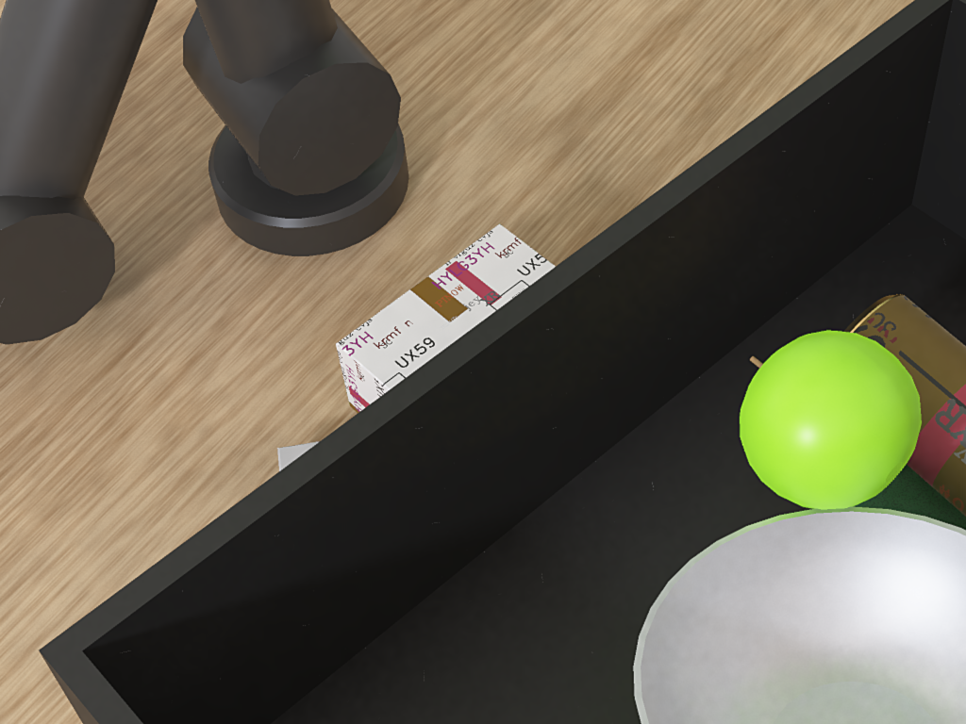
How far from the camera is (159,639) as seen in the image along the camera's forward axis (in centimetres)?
73.4

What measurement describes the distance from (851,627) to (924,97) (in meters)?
0.350

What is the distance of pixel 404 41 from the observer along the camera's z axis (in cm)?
116.8

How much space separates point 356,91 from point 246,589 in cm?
34.1

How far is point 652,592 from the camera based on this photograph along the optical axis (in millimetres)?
884

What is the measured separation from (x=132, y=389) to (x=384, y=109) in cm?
22.7

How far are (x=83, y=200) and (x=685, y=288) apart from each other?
0.350m

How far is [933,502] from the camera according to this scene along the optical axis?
0.873 metres

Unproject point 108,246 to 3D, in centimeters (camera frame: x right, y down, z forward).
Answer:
(-21.6, -6.7, 95.6)

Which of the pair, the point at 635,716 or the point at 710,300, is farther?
the point at 710,300

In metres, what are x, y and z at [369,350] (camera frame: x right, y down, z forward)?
(-0.063, -0.007, 0.921)

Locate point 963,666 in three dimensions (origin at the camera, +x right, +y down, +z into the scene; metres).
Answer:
(0.213, 0.135, 0.733)

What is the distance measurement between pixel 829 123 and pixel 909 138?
10.6 cm

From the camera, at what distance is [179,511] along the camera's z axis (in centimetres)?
94.0

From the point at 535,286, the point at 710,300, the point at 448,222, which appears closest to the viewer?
the point at 535,286

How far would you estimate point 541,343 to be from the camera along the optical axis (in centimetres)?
81.5

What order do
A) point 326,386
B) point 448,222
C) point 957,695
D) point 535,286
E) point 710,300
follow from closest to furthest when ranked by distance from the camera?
point 957,695
point 535,286
point 710,300
point 326,386
point 448,222

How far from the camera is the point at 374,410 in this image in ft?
2.503

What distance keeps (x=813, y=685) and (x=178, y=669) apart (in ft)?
0.949

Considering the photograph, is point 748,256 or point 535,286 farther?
point 748,256

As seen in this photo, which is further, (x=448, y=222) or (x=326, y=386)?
(x=448, y=222)

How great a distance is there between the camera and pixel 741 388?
96.1 centimetres

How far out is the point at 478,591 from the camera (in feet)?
2.927
